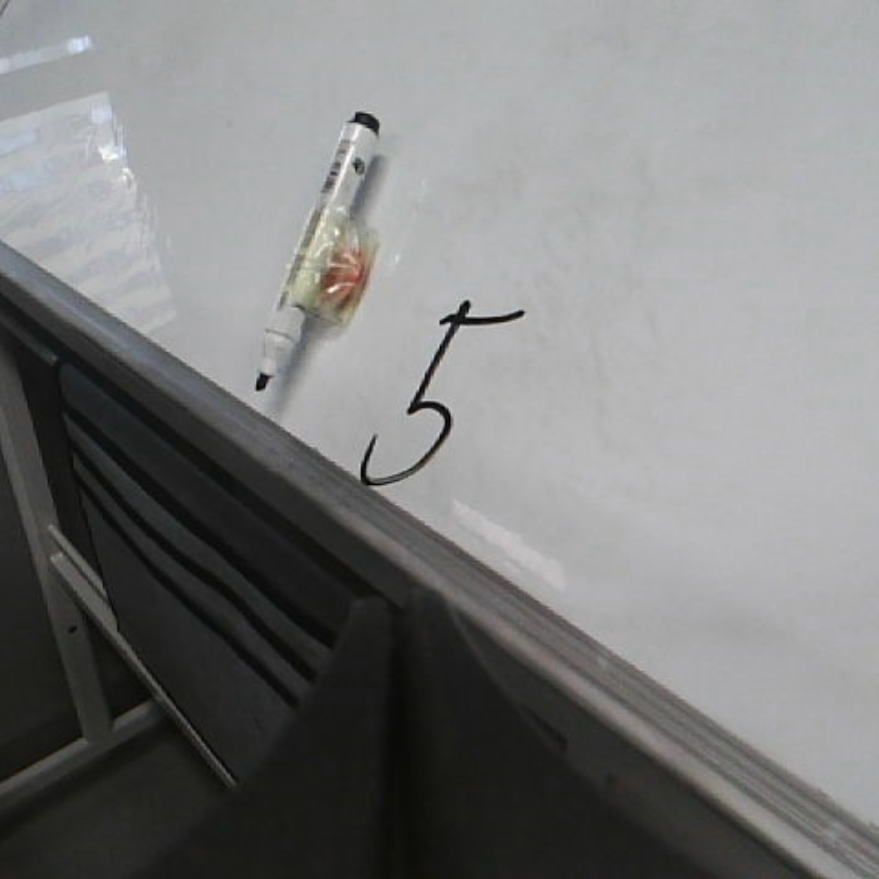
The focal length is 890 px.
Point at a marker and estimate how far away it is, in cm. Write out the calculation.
Position in the image: (332, 257)
Opposite edges: (299, 246), (368, 272)
Apparent size = √((368 − 299)² + (272 − 246)²) = 74 px
Actual size ≈ 3.1 cm
Distance = focal length × actual size / apparent size = 890 × 3.1 / 74 = 37.3 cm
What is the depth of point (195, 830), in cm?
6.7
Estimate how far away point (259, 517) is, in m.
0.523
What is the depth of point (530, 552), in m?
0.305
